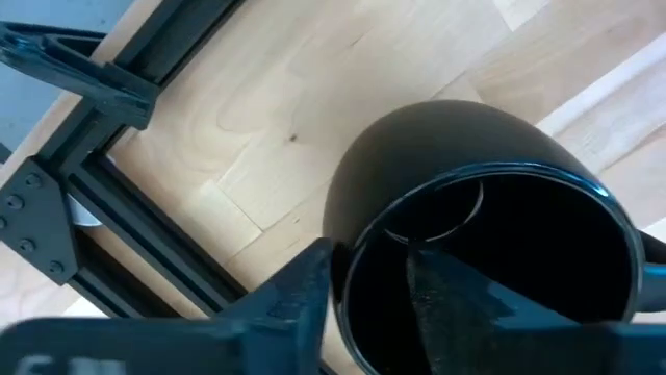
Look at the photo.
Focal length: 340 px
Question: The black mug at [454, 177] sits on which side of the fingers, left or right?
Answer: right

